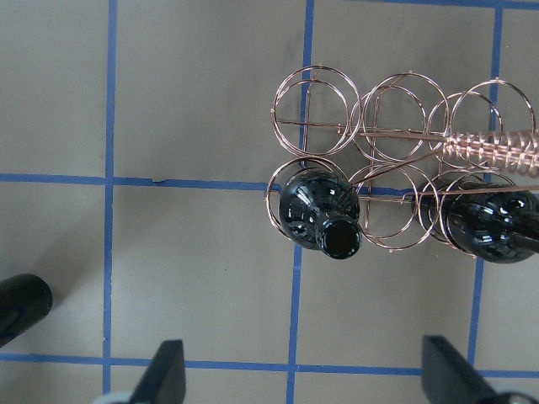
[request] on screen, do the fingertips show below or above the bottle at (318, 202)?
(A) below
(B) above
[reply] A
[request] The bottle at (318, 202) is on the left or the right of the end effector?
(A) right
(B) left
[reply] A
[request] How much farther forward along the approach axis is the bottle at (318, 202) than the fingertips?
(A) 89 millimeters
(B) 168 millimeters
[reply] B
